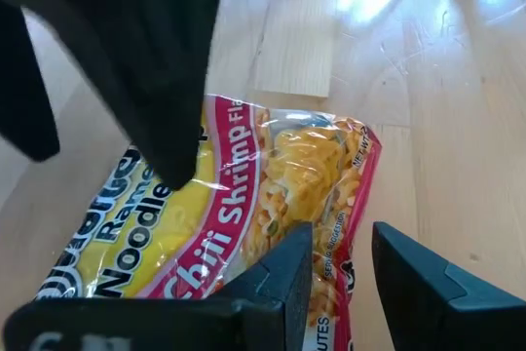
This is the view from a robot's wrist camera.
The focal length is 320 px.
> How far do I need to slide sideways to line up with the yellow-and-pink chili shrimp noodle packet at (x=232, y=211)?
left 0.036 m
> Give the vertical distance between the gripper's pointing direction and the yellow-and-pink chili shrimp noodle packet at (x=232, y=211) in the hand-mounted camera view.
up 0.010 m
